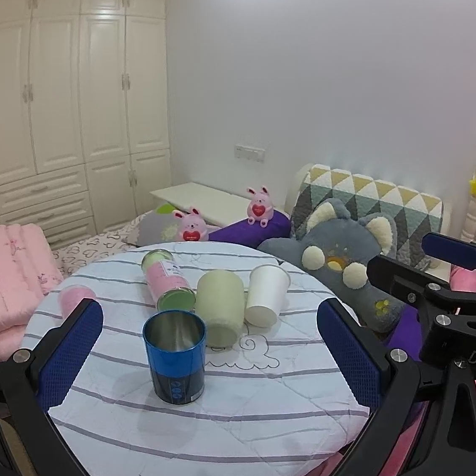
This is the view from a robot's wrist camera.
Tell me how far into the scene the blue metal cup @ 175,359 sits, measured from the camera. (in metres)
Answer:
0.225 metres or so.
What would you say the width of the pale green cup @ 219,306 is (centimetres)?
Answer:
Around 7.1 centimetres across.
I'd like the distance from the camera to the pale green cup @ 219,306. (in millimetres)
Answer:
Somewhere near 347 millimetres.
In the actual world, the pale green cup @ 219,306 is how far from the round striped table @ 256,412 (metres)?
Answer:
~0.154 metres
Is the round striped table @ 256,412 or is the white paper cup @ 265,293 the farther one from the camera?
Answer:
The white paper cup is further.
